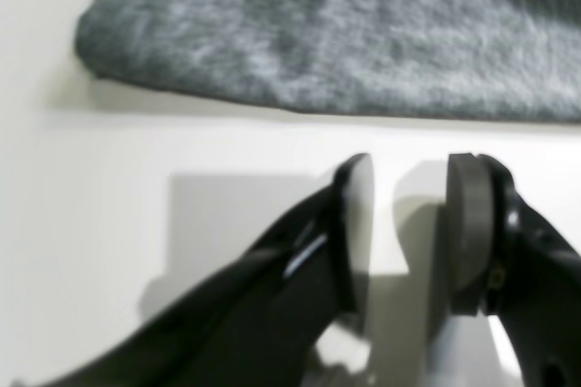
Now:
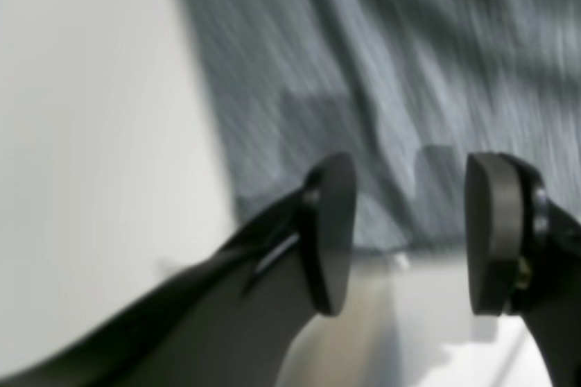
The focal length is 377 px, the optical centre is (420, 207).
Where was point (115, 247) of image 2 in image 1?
out of view
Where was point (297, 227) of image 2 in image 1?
on the gripper
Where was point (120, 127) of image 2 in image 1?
out of view
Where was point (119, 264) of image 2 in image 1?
out of view
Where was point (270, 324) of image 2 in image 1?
on the gripper
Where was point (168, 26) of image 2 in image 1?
out of view
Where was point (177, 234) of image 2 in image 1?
out of view
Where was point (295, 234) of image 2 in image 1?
on the gripper
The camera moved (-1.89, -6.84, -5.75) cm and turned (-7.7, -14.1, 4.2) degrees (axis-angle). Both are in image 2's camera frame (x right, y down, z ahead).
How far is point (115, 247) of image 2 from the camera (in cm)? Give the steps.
In image 1: out of view, so can't triangulate
Depth: about 16.9 cm
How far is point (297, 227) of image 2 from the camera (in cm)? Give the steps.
In image 1: it moves with the camera, so can't triangulate
Depth: about 8.8 cm
